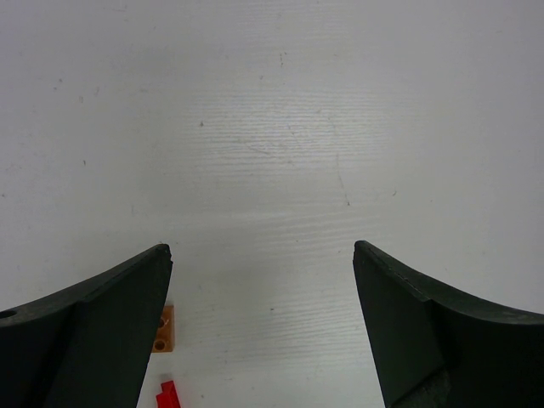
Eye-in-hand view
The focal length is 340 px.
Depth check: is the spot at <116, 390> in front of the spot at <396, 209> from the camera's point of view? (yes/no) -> Yes
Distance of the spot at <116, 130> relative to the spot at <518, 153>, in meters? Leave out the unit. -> 0.312
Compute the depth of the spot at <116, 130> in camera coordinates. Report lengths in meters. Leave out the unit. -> 0.238
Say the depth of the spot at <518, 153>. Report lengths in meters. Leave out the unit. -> 0.268
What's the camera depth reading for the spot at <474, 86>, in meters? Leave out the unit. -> 0.261
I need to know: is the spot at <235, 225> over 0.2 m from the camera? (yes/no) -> Yes
